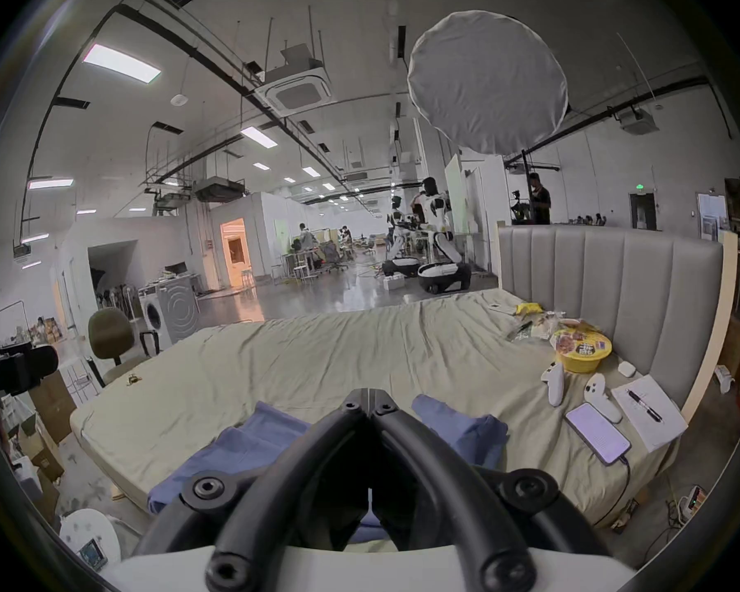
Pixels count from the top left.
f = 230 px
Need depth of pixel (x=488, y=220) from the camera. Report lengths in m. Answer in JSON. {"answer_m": 3.132}
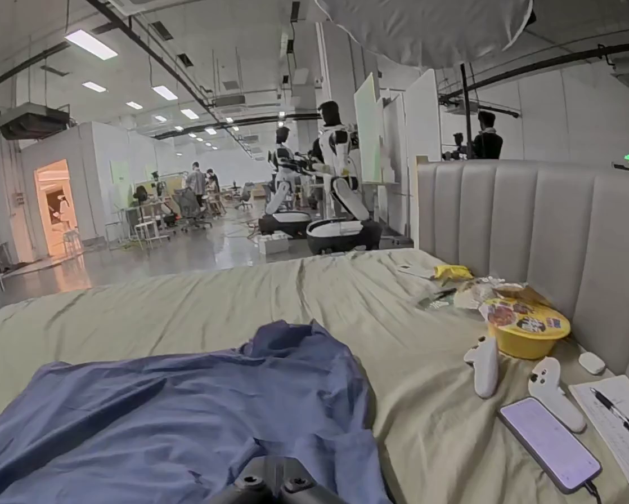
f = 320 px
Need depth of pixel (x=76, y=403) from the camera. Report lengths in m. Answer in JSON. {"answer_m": 0.380}
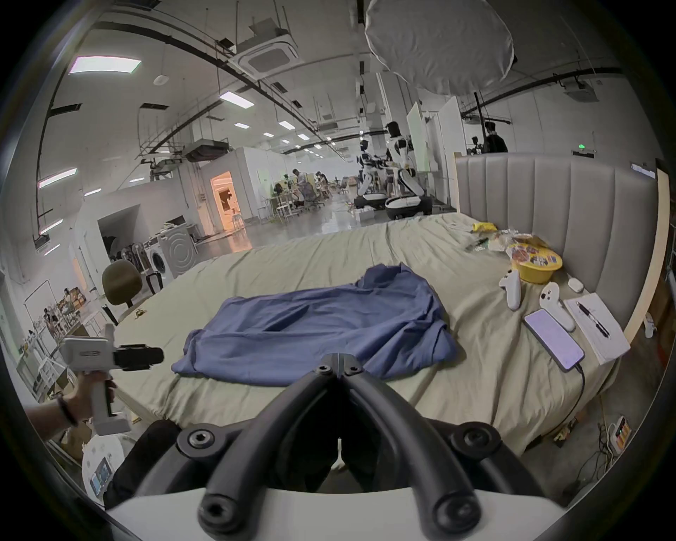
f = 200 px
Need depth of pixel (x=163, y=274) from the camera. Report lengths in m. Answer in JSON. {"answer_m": 2.197}
